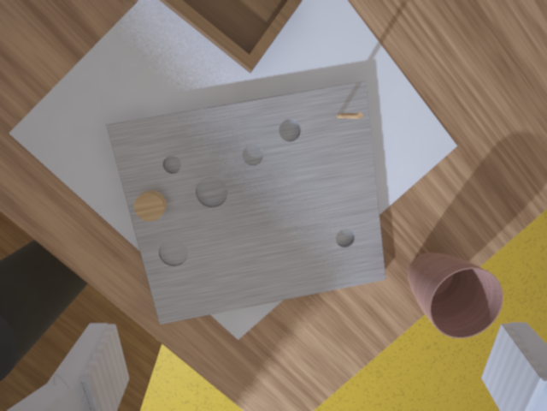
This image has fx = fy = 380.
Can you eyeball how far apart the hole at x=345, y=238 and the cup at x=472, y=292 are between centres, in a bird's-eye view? approx. 0.10m
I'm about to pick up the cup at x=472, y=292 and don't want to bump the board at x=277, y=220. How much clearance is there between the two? approx. 0.02m
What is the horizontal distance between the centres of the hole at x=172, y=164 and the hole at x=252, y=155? approx. 0.07m
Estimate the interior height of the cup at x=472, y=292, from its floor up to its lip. approx. 0.06m
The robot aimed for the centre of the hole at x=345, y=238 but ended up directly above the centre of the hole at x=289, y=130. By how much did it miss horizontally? approx. 0.11m
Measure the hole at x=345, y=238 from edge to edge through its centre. approx. 0.02m
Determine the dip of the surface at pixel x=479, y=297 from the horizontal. approx. 83 deg
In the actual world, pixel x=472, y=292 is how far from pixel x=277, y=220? approx. 0.19m
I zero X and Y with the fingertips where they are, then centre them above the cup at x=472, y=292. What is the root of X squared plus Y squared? approx. 0.19m
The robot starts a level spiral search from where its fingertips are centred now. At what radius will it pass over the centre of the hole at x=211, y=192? approx. 0.04m
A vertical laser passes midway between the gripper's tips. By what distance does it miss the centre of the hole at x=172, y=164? approx. 0.08m
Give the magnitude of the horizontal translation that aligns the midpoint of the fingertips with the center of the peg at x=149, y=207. approx. 0.09m
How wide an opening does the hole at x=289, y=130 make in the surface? approx. 0.02m
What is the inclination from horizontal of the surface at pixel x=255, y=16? approx. 0 deg
